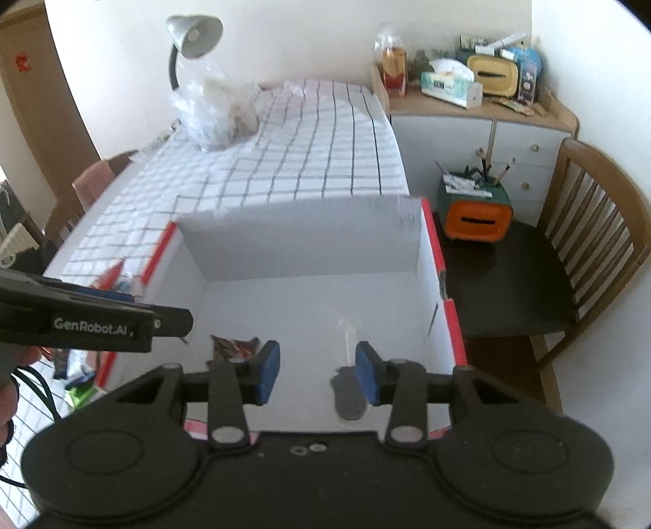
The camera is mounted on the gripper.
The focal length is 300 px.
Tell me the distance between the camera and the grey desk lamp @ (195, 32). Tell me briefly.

The grey desk lamp @ (195, 32) sits about 0.539 m away.

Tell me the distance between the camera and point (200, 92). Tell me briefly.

Point (200, 92) sits about 0.596 m away.

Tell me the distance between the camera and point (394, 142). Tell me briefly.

Point (394, 142) sits about 0.578 m away.

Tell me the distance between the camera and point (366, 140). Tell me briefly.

Point (366, 140) sits about 0.605 m away.

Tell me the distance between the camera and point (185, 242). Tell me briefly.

Point (185, 242) sits about 0.342 m away.

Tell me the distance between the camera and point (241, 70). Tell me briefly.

Point (241, 70) sits about 0.862 m away.

